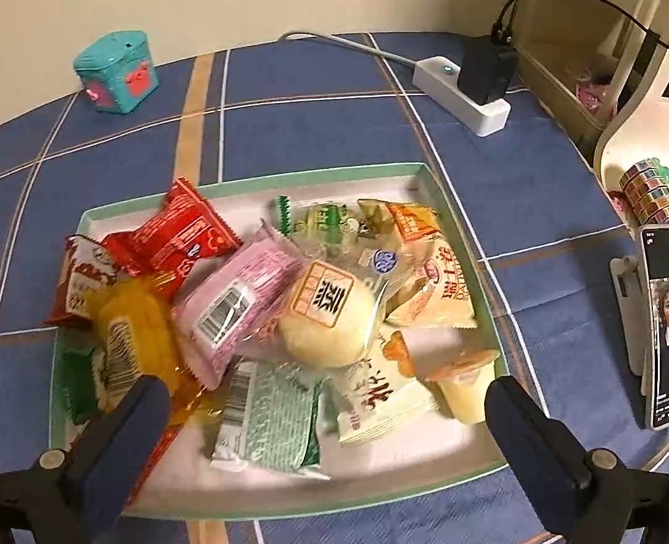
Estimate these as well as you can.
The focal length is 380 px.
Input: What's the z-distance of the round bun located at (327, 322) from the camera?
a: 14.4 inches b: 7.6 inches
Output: b
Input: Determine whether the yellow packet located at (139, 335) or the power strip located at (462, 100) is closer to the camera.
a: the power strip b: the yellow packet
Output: b
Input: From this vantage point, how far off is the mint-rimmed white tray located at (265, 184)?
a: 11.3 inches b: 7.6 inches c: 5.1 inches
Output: a
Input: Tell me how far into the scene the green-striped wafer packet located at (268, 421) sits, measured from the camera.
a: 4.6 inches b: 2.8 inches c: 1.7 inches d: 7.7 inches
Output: d
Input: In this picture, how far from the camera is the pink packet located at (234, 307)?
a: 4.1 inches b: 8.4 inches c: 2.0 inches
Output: b
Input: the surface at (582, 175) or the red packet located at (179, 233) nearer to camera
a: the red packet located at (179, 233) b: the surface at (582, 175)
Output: a
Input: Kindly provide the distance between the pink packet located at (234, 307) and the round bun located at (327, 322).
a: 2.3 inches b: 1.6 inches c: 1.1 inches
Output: a
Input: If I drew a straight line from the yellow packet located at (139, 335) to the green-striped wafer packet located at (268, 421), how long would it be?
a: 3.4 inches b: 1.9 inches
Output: a
